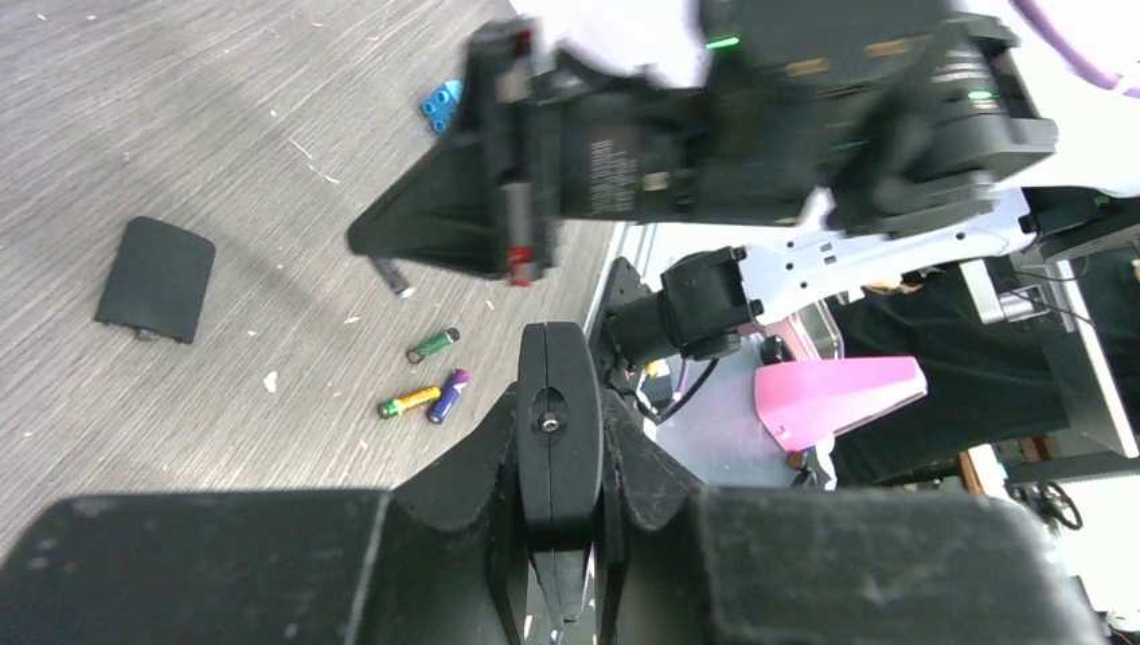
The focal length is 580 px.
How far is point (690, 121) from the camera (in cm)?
20.8
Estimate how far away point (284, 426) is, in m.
0.30
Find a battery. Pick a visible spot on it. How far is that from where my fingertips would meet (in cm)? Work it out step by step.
Where the fingertips would meet: pixel (557, 395), depth ≈ 14.9 cm
Battery: pixel (441, 409), depth ≈ 37.8 cm
Forward = object depth − fingertip depth = 37.8 − 14.9 = 22.9 cm
Right of the fingertips ≈ -8.0 cm
Down from the fingertips ≈ 3.7 cm
Straight-line distance = √(forward² + right² + down²) = √(22.9² + (-8.0)² + 3.7²) = 24.5 cm
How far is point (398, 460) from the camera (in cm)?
35.0
